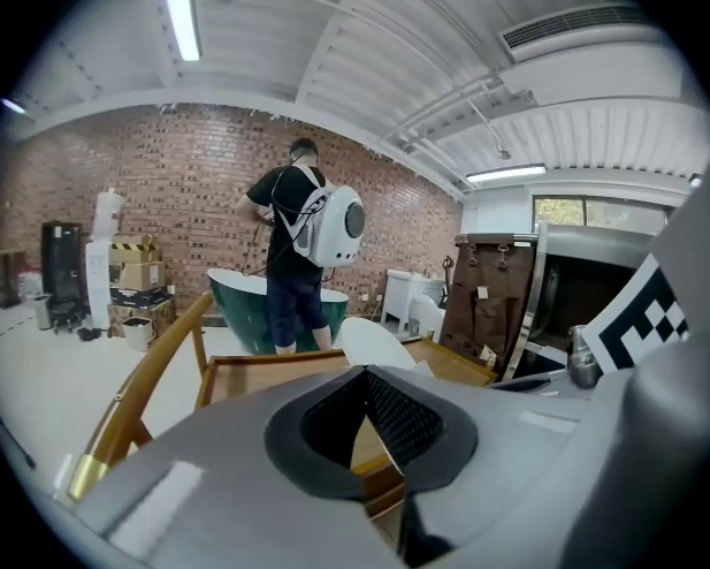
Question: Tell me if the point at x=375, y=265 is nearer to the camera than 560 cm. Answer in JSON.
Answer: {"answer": true}

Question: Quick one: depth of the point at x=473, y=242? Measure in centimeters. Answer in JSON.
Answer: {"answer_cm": 48.8}

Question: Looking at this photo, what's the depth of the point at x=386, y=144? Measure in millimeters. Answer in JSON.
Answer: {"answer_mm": 2020}

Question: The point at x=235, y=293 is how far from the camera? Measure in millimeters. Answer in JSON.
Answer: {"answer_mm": 1052}

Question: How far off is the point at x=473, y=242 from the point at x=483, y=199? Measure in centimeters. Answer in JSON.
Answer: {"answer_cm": 349.2}

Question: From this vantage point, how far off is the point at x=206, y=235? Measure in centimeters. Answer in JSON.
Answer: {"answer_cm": 142.8}

